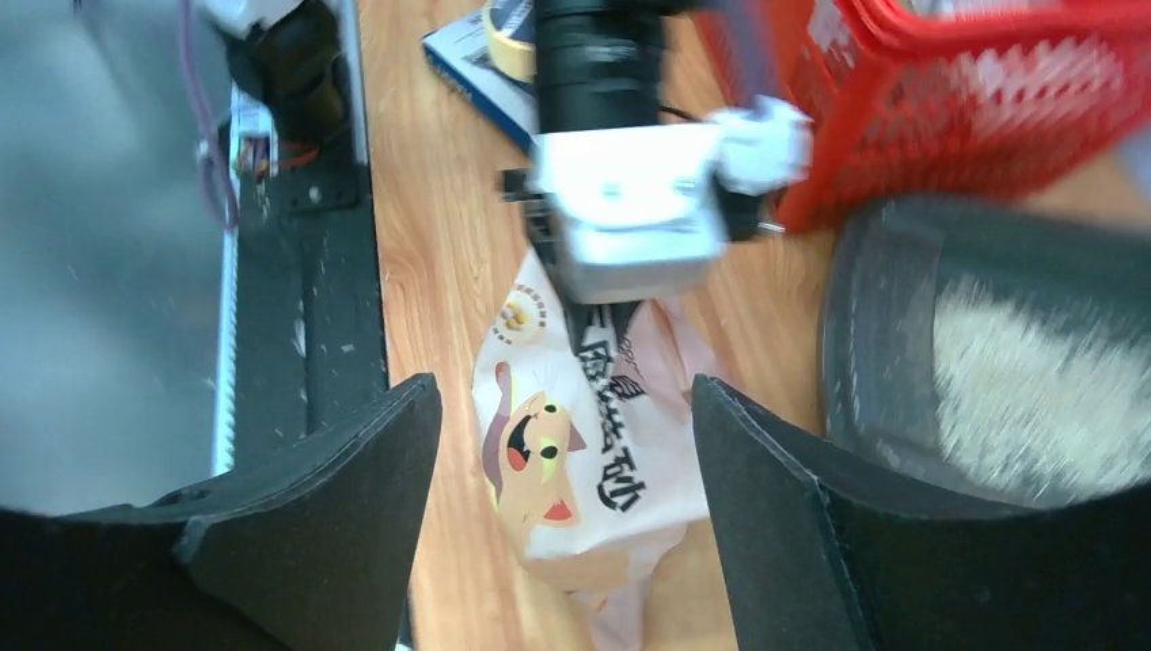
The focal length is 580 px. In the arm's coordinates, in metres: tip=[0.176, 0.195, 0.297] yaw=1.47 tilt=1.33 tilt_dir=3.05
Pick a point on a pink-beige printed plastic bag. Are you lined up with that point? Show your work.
Pink-beige printed plastic bag: at (585, 417)
Going straight down, the gripper lands at: (569, 487)
Gap right in the image ≈ 0.008 m
Gap up in the image ≈ 0.034 m
Image right, in the arm's axes = (cos(yaw), sin(yaw)) = (cos(1.47), sin(1.47)) = (0.101, 0.995)
Image up, in the arm's axes = (-sin(yaw), cos(yaw)) = (-0.995, 0.101)
Move = gap right * image right + gap up * image up = 0.008 * (0.101, 0.995) + 0.034 * (-0.995, 0.101) = (-0.033, 0.011) m
Goal = tip + move = (0.176, 0.195) + (-0.033, 0.011) = (0.143, 0.206) m
Distance to move = sqrt((-0.033)^2 + 0.011^2) = 0.035 m
Lined up (within 0.02 m)? 0.035 >= 0.02, so no
